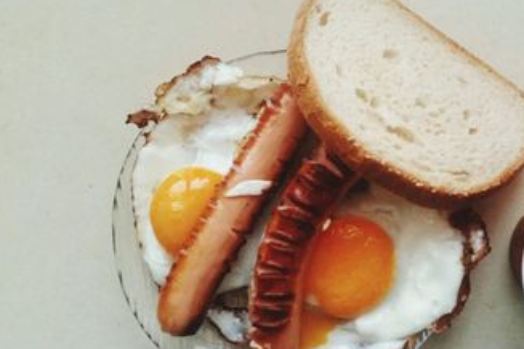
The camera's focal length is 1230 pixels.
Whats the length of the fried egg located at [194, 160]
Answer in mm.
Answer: 106 millimeters
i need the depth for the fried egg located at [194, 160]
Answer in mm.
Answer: 573 millimeters
